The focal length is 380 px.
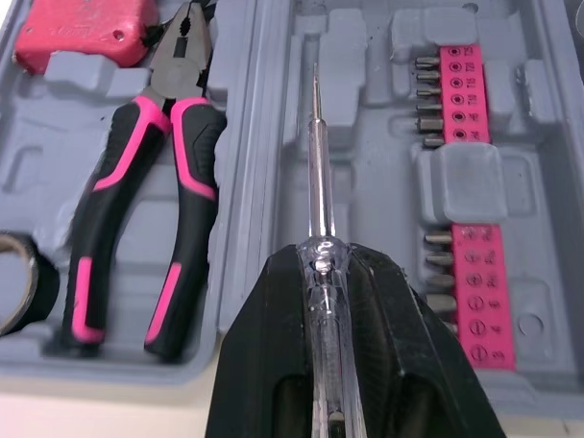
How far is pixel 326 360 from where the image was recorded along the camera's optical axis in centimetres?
7.9

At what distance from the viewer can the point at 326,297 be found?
3.56 inches

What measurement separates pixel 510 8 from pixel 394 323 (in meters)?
0.178

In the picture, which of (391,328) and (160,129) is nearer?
(391,328)

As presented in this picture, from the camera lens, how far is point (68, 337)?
12.7cm

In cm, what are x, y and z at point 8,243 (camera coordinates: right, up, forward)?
(-11.1, -1.0, 14.5)

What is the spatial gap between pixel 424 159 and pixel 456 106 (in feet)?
0.084

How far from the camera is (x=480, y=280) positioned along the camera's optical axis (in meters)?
0.122

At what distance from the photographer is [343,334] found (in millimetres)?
84

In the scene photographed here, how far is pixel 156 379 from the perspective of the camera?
0.387 ft

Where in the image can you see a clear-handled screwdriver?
(319, 209)

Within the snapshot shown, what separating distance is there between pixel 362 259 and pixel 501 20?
5.93 inches

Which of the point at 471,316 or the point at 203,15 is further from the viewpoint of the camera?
the point at 203,15

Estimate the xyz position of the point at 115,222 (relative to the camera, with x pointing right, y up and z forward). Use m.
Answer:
(-0.067, -0.001, 0.143)

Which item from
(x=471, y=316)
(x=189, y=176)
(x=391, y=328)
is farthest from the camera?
(x=189, y=176)

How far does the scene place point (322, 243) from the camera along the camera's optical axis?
0.323 feet

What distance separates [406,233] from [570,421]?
7.1cm

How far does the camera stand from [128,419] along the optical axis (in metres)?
0.130
